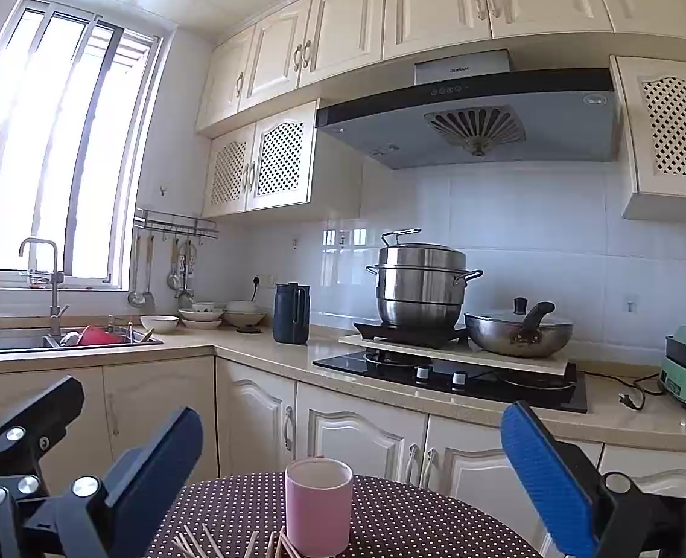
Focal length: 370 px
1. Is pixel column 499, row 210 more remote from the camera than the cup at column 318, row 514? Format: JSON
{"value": true}
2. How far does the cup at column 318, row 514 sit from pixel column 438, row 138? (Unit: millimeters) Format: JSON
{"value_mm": 1204}
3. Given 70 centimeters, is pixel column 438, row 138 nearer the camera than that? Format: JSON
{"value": false}
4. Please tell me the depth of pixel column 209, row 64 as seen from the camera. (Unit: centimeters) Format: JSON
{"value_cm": 179.2}
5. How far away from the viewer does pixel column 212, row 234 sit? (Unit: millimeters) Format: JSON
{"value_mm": 1918}
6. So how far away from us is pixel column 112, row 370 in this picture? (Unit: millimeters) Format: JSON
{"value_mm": 964}
